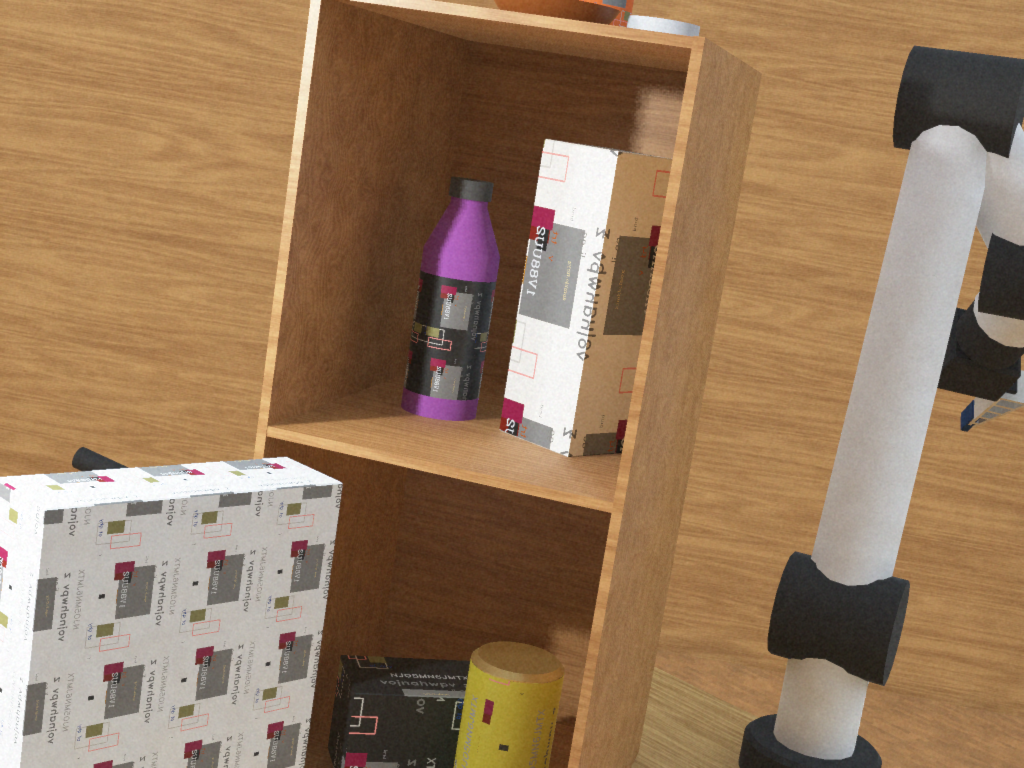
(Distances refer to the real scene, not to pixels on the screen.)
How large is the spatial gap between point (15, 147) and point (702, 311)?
298.0 cm

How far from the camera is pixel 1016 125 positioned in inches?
46.00

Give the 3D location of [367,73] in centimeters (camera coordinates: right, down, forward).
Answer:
(-9.6, -20.6, 96.5)

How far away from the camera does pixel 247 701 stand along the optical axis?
0.824 m

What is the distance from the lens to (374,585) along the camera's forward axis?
1.196 m

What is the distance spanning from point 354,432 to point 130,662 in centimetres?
23.4

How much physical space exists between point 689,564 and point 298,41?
1.599m

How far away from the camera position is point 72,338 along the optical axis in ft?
12.114

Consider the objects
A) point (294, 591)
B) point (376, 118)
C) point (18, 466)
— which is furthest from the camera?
point (18, 466)

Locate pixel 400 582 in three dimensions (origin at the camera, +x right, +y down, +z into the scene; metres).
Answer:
(-0.095, 0.169, 1.236)

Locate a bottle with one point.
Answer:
(453,308)

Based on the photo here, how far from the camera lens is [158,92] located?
3.564 meters

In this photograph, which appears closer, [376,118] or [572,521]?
[376,118]

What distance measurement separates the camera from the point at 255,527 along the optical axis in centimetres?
79.8

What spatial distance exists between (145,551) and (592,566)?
1.670ft

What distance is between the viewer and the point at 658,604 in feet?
3.703

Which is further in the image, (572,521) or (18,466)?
(18,466)

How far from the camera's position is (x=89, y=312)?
3.676 meters
